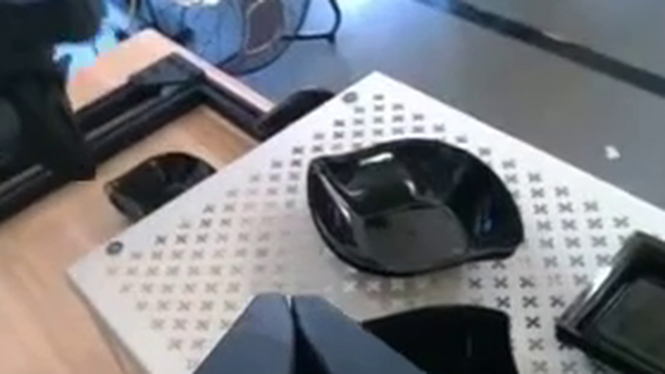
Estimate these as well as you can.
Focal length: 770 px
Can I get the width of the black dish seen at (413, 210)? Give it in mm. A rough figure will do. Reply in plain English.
For the black dish seen at (413, 210), the width is 88 mm.

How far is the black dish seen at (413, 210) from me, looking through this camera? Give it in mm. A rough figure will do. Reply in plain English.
The black dish seen at (413, 210) appears at a camera distance of 370 mm.

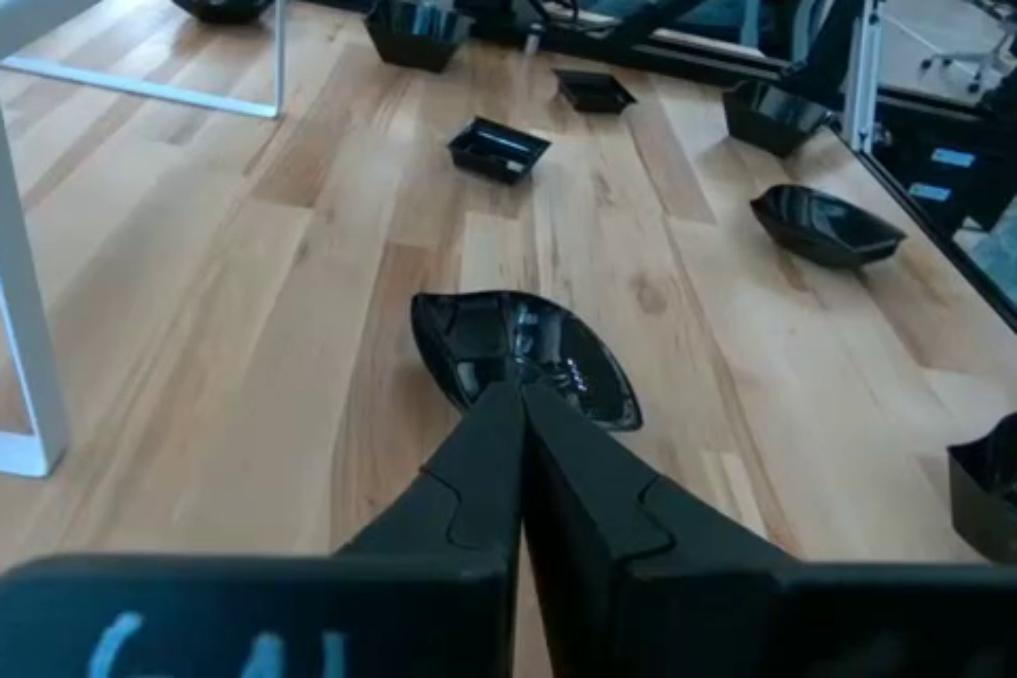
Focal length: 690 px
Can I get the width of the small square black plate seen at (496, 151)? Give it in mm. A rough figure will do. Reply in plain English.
For the small square black plate seen at (496, 151), the width is 57 mm.

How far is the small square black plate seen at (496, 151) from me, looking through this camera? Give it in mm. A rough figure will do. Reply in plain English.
The small square black plate seen at (496, 151) appears at a camera distance of 472 mm.

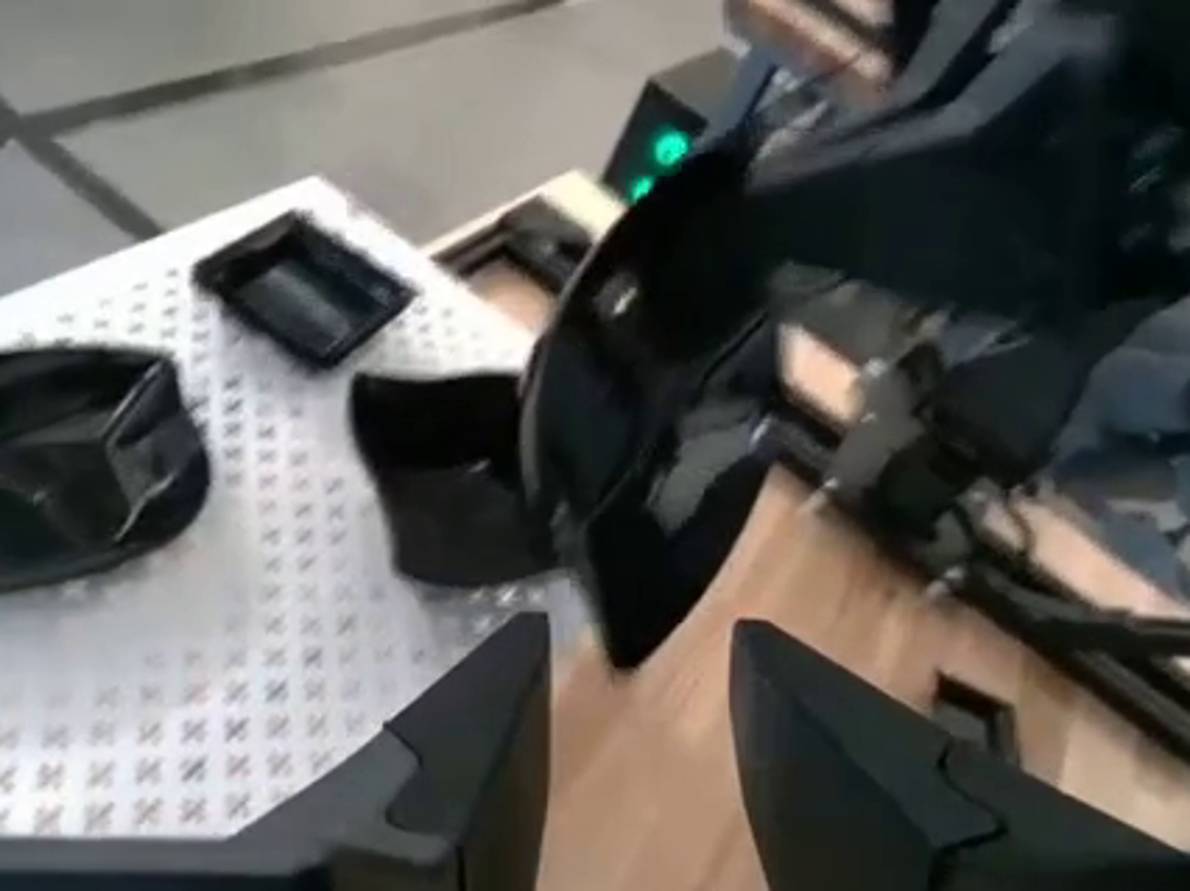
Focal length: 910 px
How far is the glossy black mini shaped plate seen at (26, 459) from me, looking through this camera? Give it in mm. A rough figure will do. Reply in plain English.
The glossy black mini shaped plate seen at (26, 459) appears at a camera distance of 260 mm.

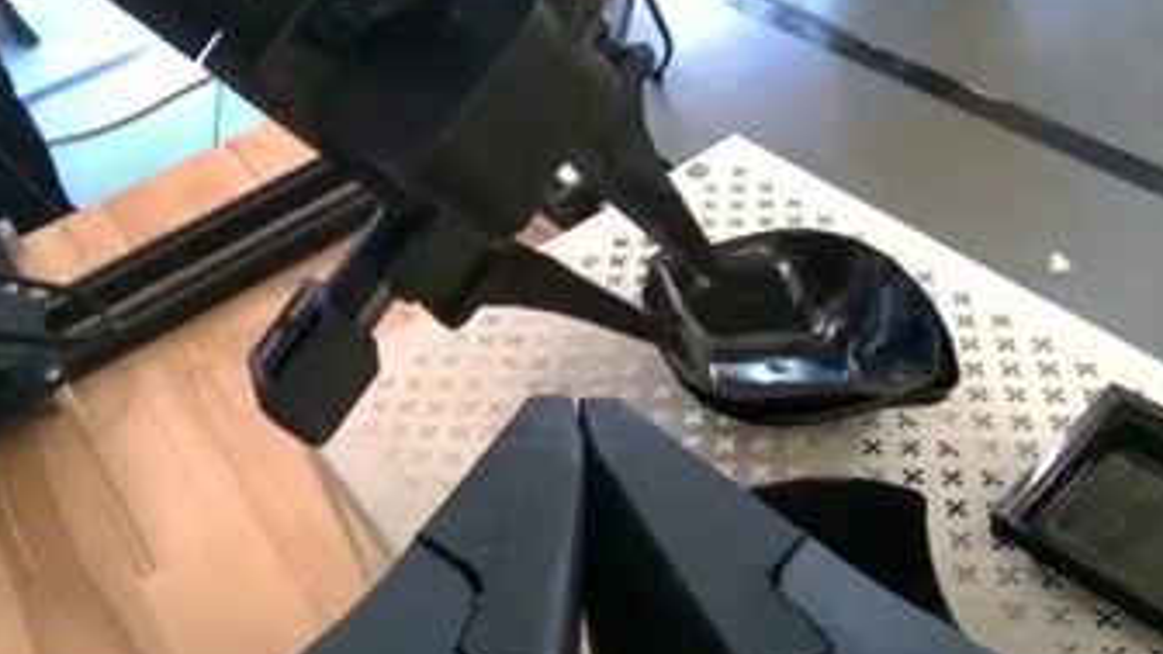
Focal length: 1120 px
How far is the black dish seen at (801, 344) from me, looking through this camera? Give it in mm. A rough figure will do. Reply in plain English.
The black dish seen at (801, 344) appears at a camera distance of 371 mm.

